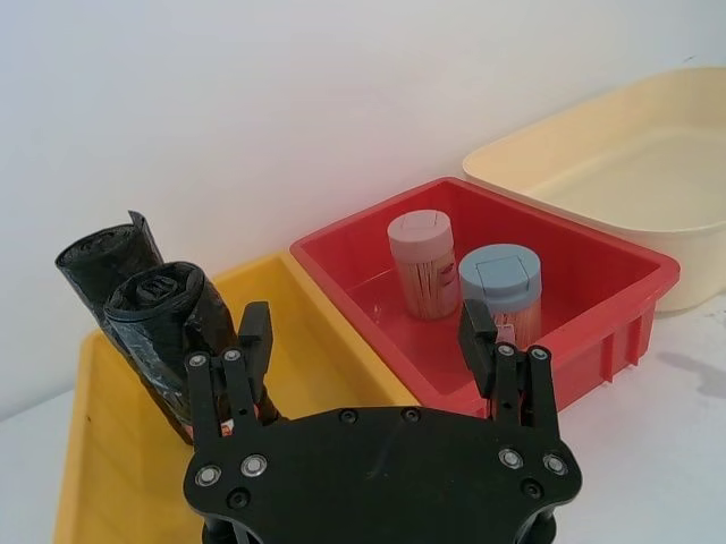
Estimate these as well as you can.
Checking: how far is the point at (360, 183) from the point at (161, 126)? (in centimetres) Approx. 18.9 centimetres
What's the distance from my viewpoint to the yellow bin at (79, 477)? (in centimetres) Approx. 23.0 centimetres
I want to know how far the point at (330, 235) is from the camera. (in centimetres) Approx. 40.0 centimetres
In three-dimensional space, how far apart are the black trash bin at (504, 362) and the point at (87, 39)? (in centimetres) No black trash bin in this image
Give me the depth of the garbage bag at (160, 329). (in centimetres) Approx. 17.2 centimetres
